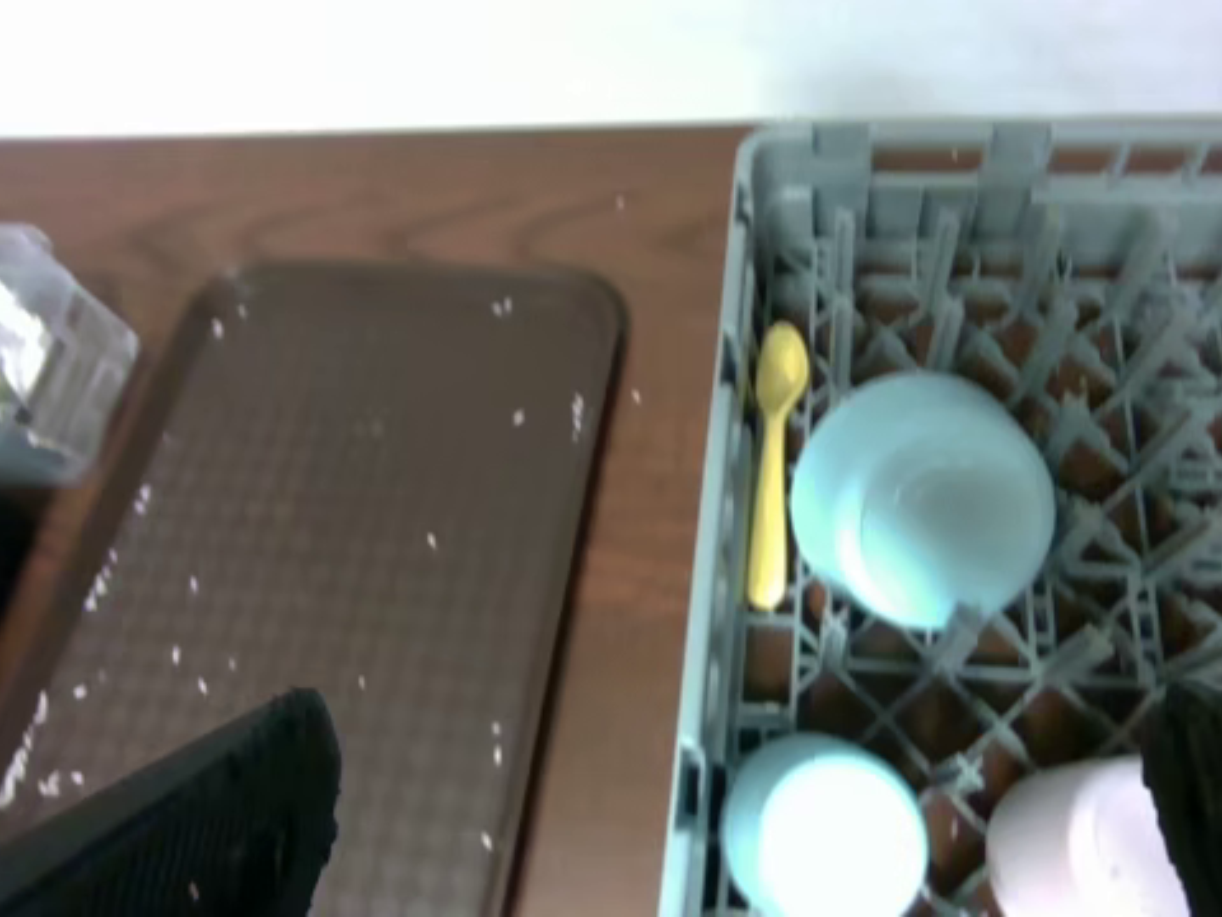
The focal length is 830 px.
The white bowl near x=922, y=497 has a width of 4 inches.
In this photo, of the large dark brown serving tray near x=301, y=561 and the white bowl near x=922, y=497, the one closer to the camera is the white bowl.
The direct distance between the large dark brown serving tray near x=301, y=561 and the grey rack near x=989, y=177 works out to 17 inches.
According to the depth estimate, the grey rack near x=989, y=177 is 18 inches from the camera.
